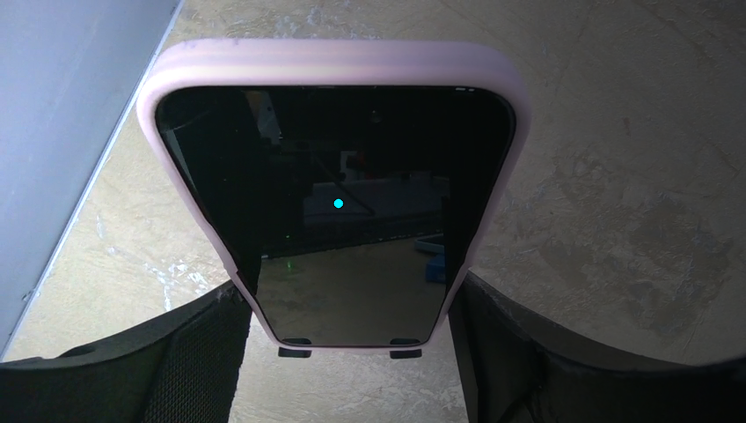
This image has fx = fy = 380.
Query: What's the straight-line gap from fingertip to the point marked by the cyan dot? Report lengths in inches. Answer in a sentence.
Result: The Euclidean distance from the gripper fingertips to the point marked by the cyan dot is 2.5 inches.
